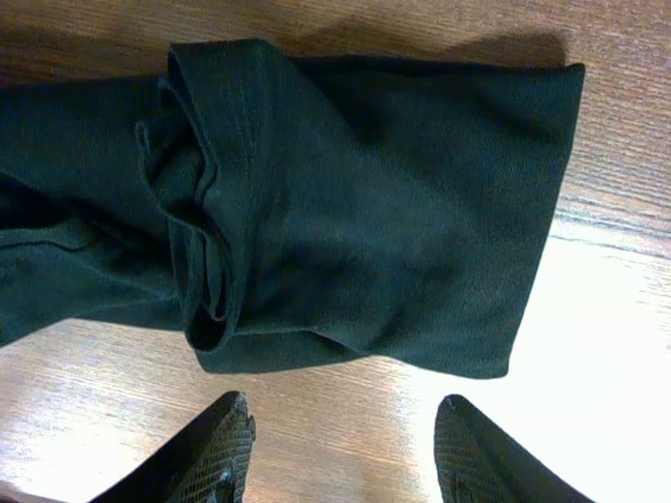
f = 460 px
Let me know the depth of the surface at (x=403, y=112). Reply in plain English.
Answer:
From the lens, the surface at (x=403, y=112) is about 20.2 centimeters away.
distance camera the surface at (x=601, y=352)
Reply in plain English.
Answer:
Looking through the camera, the surface at (x=601, y=352) is about 25.5 centimeters away.
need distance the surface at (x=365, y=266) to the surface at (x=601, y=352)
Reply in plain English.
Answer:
distance from the surface at (x=365, y=266) to the surface at (x=601, y=352) is roughly 14.9 centimeters
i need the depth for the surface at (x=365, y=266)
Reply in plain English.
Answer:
From the lens, the surface at (x=365, y=266) is about 22.4 centimeters away.
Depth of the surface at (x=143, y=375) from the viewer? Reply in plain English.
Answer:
Looking through the camera, the surface at (x=143, y=375) is about 30.1 centimeters away.
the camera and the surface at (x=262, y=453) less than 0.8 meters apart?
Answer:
yes
